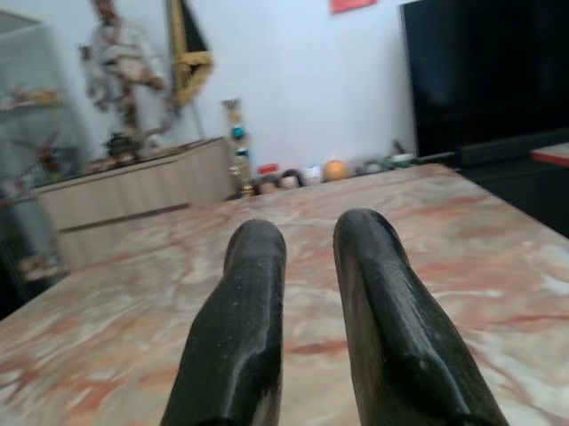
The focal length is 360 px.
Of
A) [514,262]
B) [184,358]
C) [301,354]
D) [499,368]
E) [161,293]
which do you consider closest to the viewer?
[184,358]

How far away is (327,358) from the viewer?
1.116 ft

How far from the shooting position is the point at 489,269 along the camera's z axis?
0.430 m

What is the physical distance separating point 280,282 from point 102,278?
2.397ft

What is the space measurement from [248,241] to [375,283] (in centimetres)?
3.6

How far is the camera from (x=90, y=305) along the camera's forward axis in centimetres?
58.4

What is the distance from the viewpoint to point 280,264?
8.6cm

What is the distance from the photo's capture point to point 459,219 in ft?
1.942

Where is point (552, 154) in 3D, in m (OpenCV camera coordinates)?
(0.615, -0.140, 0.831)

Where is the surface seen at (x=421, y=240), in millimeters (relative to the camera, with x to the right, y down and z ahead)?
(204, 38, 546)

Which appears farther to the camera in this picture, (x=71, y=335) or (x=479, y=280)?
(x=71, y=335)

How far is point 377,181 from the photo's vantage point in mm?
942

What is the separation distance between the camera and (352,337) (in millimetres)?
88

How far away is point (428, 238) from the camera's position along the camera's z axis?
54.7 centimetres

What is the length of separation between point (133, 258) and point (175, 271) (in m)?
0.188

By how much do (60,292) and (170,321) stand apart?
0.343 m

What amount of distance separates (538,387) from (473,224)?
335 millimetres

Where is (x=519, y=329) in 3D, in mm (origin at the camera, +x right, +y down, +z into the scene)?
(209, 103, 324)

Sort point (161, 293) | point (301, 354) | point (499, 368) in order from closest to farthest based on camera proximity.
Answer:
1. point (499, 368)
2. point (301, 354)
3. point (161, 293)

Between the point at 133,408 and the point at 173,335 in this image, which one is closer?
the point at 133,408

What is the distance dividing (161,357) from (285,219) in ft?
1.457

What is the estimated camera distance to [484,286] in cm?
39.8
